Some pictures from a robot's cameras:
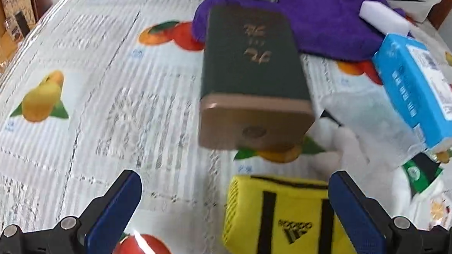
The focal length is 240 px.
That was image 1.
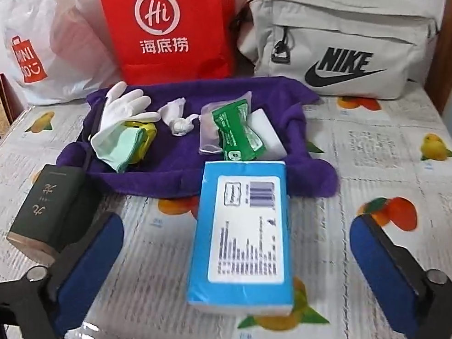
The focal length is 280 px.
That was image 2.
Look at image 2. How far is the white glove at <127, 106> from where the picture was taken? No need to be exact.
Around 16 inches.
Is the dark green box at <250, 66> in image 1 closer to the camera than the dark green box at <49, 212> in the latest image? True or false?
True.
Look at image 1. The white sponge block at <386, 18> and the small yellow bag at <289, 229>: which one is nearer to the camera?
The small yellow bag.
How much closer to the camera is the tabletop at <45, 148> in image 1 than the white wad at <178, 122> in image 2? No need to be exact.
10 inches.
